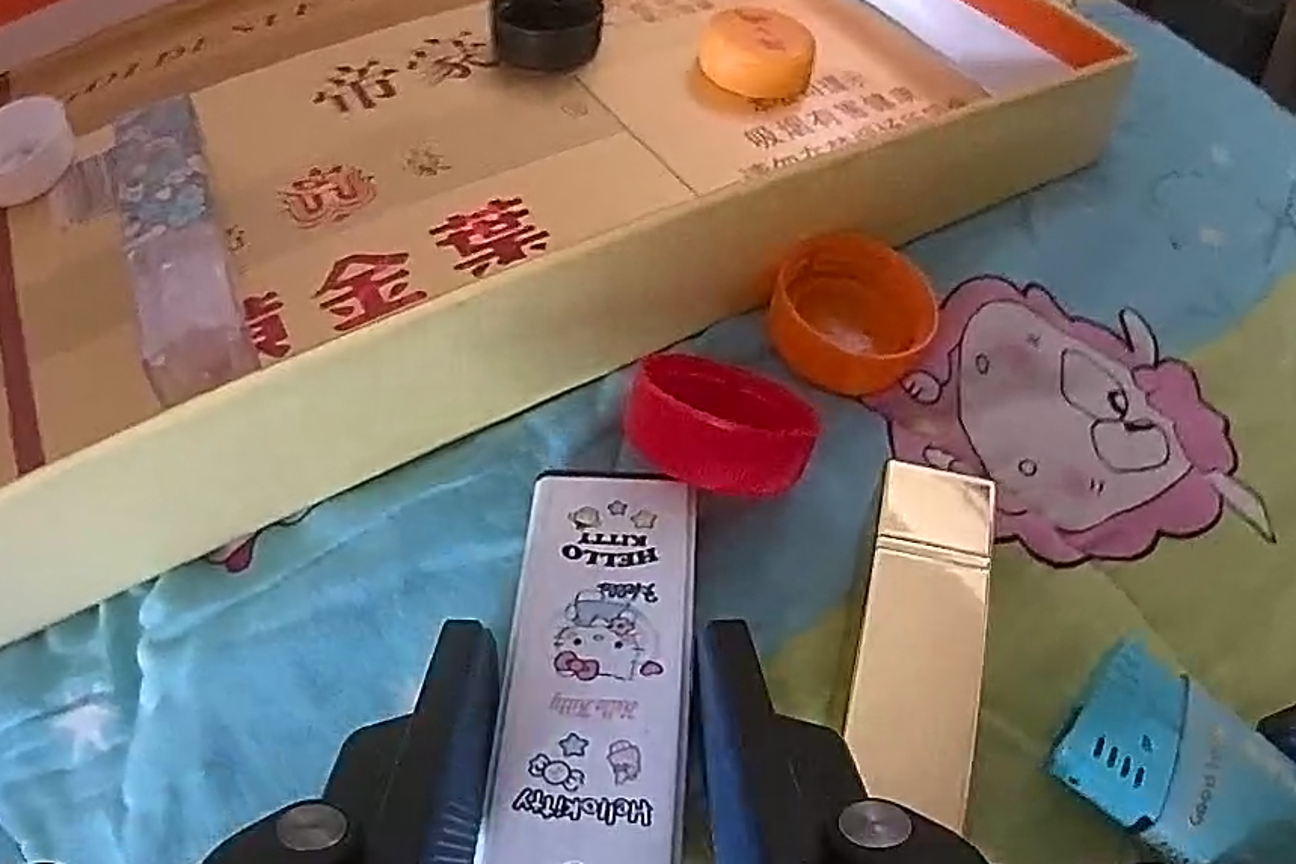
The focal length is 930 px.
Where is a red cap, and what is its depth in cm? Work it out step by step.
Pixel: (718, 424)
Edges: (625, 401), (811, 456)
Size in the image = sqrt((811 - 625)**2 + (456 - 401)**2) = 194 px
Physical size ~ 2.9 cm
Distance = focal length * physical size / size in the image = 930 * 2.9 / 194 = 13.9 cm
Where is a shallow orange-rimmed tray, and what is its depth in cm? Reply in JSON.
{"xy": [469, 340], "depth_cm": 14.0}
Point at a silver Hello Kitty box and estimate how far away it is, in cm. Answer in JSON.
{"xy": [589, 750], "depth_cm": 11.0}
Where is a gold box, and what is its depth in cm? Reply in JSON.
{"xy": [927, 643], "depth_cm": 11.6}
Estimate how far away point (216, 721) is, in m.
0.123
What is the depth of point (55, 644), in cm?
13.0
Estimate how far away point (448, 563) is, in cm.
14.2
